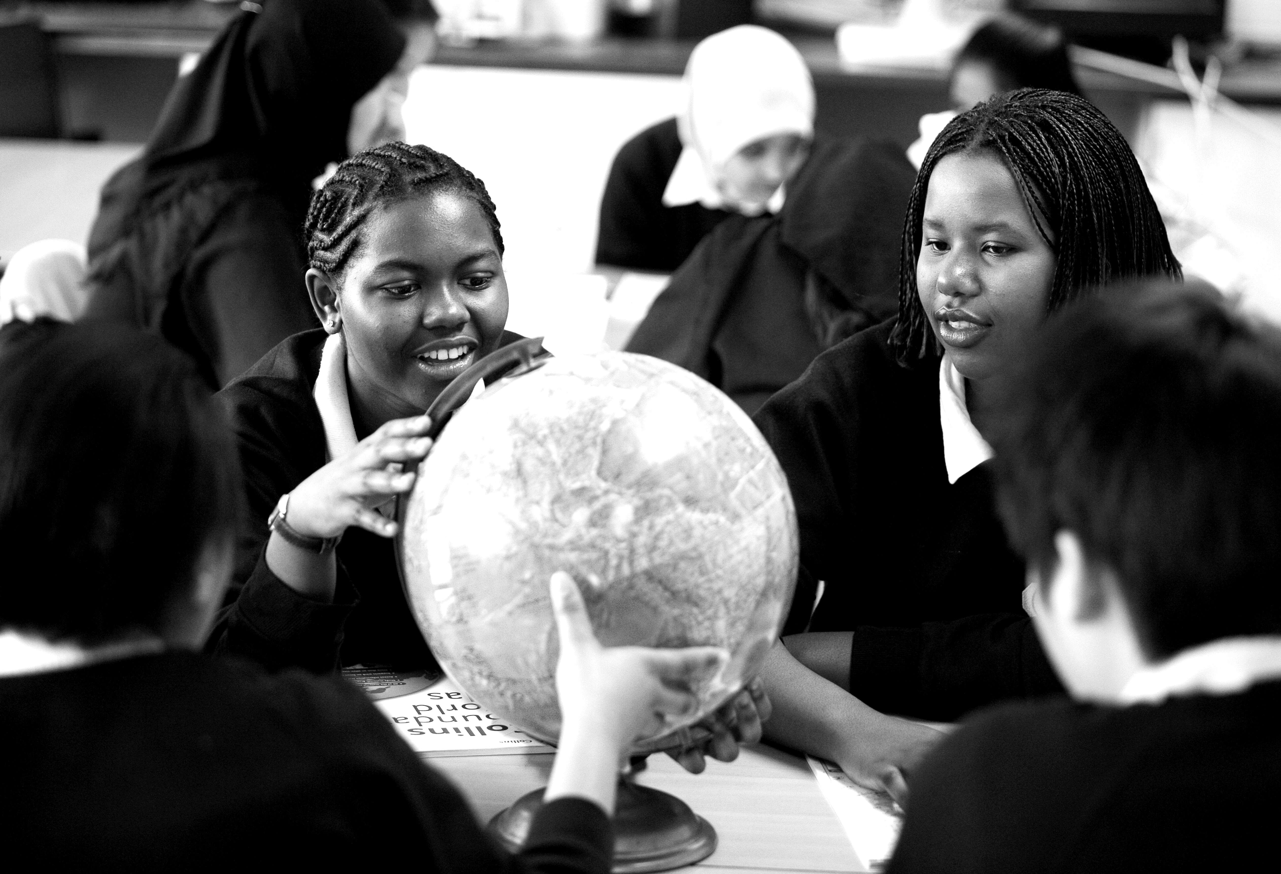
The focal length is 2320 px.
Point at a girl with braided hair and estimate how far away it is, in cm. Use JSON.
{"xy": [935, 428], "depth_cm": 220.8}
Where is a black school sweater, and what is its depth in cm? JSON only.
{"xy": [901, 538], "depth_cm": 220.2}
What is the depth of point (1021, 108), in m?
2.168
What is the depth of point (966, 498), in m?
2.170
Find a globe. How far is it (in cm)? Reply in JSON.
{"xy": [600, 525], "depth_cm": 171.0}
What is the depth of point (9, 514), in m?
1.558
